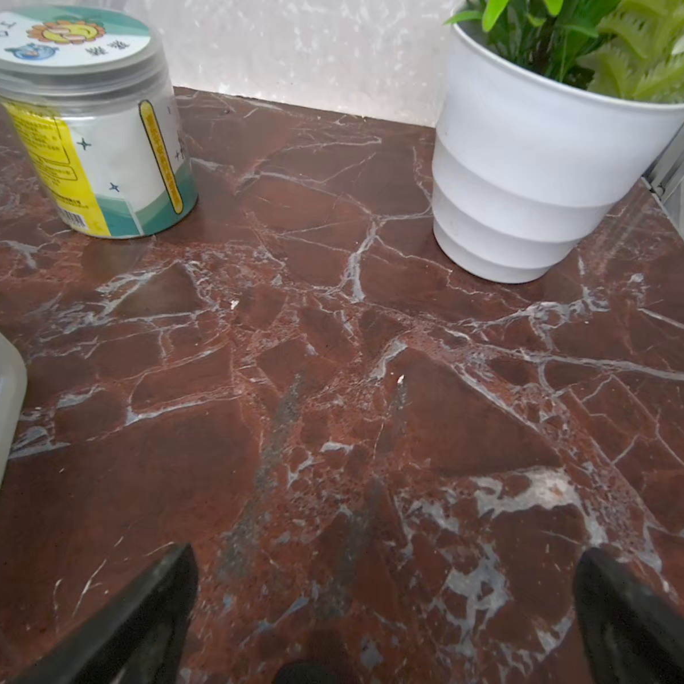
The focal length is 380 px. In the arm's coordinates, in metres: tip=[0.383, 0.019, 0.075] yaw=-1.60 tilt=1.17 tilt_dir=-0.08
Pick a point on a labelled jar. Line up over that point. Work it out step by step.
Labelled jar: at (84, 118)
Going straight down, the gripper lands at: (362, 606)
Error right in the picture ≈ -0.148 m
Error up in the picture ≈ 0.170 m
Picture right, in the arm's axes = (cos(yaw), sin(yaw)) = (cos(-1.60), sin(-1.60)) = (-0.029, -1.000)
Picture up, in the arm's axes = (-sin(yaw), cos(yaw)) = (1.000, -0.029)
Move = error right · picture right + error up · picture up = -0.148 · (-0.029, -1.000) + 0.170 · (1.000, -0.029) = (0.174, 0.143) m
Target = tip + move = (0.383, 0.019) + (0.174, 0.143) = (0.557, 0.162) m
Distance to move = √(0.174² + 0.143²) = 0.225 m
Lined up to begin with (within 0.02 m)? 0.225 ≥ 0.02, so no
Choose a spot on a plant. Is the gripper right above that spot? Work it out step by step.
Plant: at (528, 178)
Going straight down, the gripper lands at: (362, 606)
Error right in the picture ≈ 0.067 m
Error up in the picture ≈ 0.159 m
Picture right, in the arm's axes = (cos(yaw), sin(yaw)) = (cos(-1.60), sin(-1.60)) = (-0.029, -1.000)
Picture up, in the arm's axes = (-sin(yaw), cos(yaw)) = (1.000, -0.029)
Move = error right · picture right + error up · picture up = 0.067 · (-0.029, -1.000) + 0.159 · (1.000, -0.029) = (0.157, -0.072) m
Target = tip + move = (0.383, 0.019) + (0.157, -0.072) = (0.540, -0.053) m
Distance to move = √(0.157² + (-0.072)²) = 0.173 m
Lined up (within 0.02 m)? 0.173 ≥ 0.02, so no
